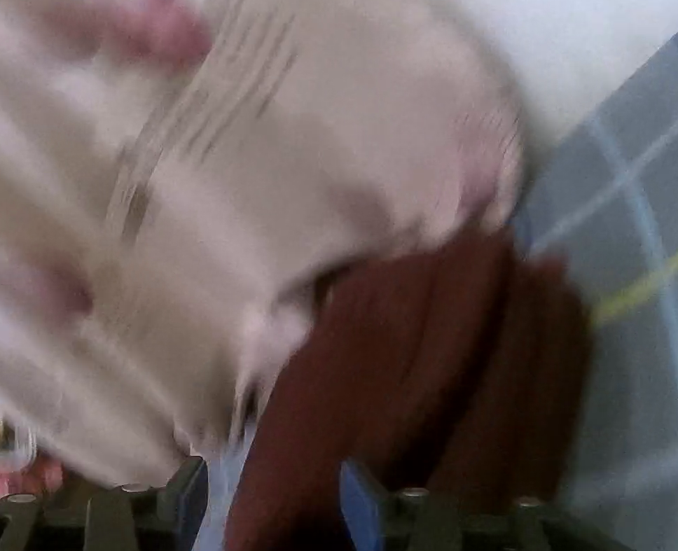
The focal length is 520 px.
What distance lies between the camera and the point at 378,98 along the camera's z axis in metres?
0.453

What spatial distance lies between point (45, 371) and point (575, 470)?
0.872 metres

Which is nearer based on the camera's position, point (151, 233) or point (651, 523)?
point (651, 523)

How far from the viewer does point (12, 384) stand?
118.8cm

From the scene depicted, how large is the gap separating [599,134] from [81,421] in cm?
132.6

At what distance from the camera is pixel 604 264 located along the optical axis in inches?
11.39

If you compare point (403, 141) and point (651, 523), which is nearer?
point (651, 523)

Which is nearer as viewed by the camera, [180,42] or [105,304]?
[180,42]

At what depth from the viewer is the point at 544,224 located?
381 millimetres

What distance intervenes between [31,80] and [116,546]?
52.6 centimetres

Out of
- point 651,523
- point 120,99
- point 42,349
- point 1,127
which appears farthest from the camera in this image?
point 42,349

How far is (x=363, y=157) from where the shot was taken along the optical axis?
1.647ft

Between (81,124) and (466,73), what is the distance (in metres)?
0.365

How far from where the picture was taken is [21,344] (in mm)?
792

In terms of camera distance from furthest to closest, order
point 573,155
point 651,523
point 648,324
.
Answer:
point 573,155 > point 648,324 > point 651,523

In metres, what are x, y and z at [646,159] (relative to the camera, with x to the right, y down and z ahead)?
(0.205, -0.083, 0.298)

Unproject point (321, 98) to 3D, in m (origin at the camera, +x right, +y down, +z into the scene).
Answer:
(-0.013, -0.167, 0.473)

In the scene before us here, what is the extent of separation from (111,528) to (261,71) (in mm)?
466

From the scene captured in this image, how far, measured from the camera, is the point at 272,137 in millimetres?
486

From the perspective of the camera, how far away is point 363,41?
0.419 metres

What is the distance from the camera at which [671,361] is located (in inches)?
7.82

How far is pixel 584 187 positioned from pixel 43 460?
4.765 ft

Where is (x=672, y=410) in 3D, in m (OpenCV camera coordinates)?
(0.143, 0.050, 0.182)
